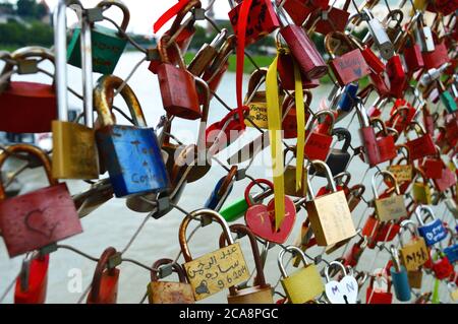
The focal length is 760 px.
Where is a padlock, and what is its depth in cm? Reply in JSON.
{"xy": [76, 133], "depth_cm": 49.1}
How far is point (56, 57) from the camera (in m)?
0.50
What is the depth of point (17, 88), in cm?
49.1
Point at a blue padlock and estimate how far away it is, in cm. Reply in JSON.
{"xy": [128, 144], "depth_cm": 51.1}
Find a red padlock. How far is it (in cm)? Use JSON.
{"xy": [177, 85], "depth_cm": 55.9}
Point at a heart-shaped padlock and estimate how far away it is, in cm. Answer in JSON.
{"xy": [267, 216], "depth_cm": 65.6}
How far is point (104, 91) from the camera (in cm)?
53.2
